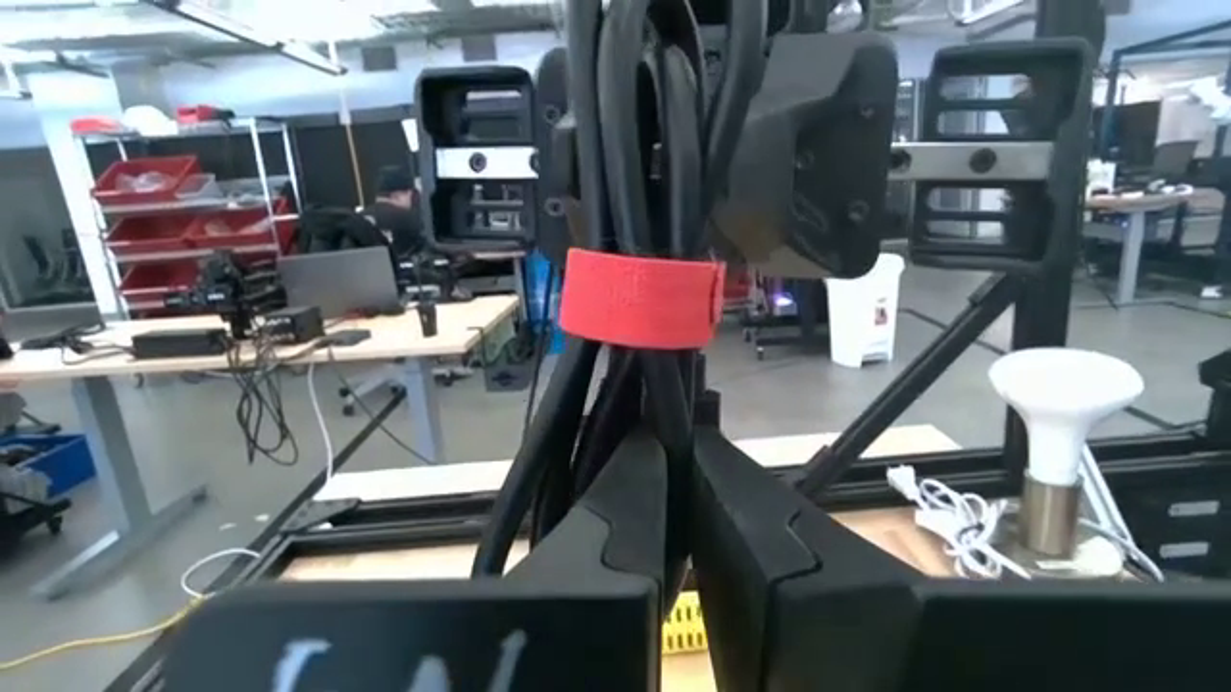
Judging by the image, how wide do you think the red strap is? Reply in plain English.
That'd be about 1.3 cm.
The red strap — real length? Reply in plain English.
Looks like 2.4 cm.
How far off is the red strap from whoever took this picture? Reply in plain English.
9.1 cm.
